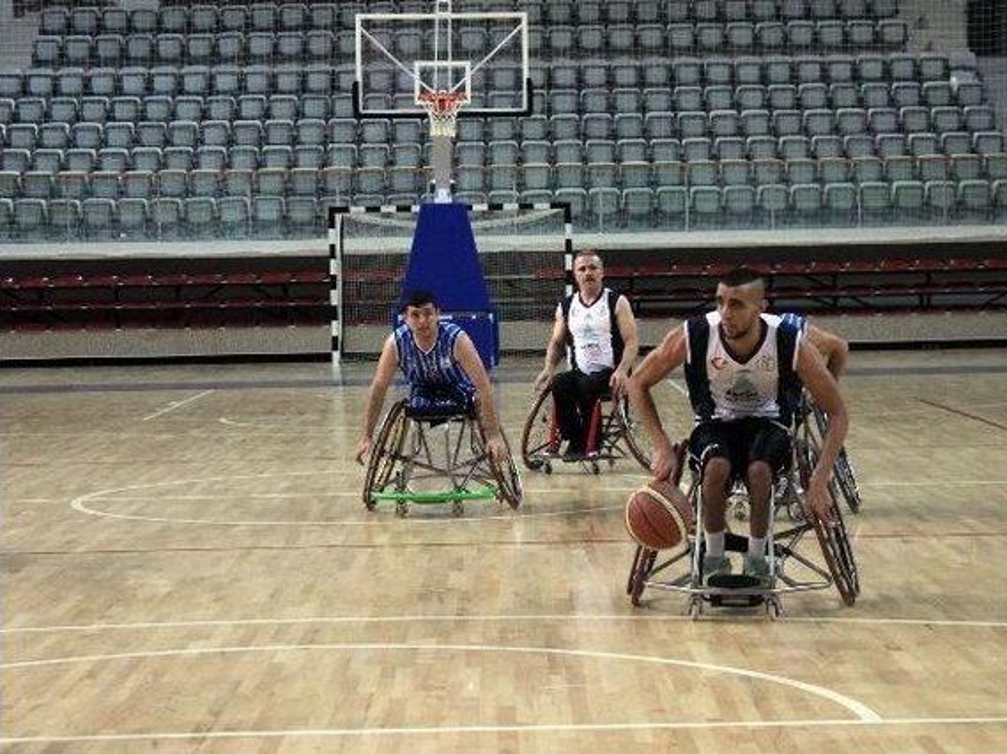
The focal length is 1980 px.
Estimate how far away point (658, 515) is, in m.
7.750
